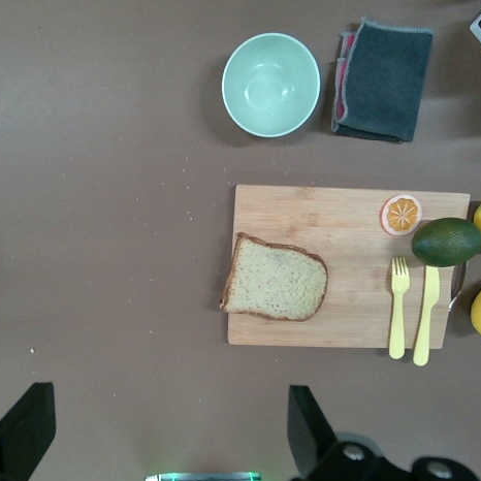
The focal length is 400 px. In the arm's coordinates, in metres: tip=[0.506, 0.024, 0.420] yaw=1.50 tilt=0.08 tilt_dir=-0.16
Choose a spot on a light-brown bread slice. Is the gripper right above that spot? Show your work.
Light-brown bread slice: pixel (276, 281)
Where the gripper would land: (193, 232)
Offset right in the picture ≈ 0.115 m
Offset up in the picture ≈ -0.066 m
Picture right, in the arm's axes = (cos(yaw), sin(yaw)) = (cos(1.50), sin(1.50)) = (0.071, 0.997)
Picture up, in the arm's axes = (-sin(yaw), cos(yaw)) = (-0.997, 0.071)
Move = offset right × picture right + offset up × picture up = 0.115 × (0.071, 0.997) + (-0.066) × (-0.997, 0.071) = (0.074, 0.110) m
New position = tip + move = (0.506, 0.024) + (0.074, 0.110) = (0.580, 0.134) m
Length of the move = √(0.074² + 0.110²) = 0.133 m
Lined up (within 0.02 m)? 0.133 ≥ 0.02, so no
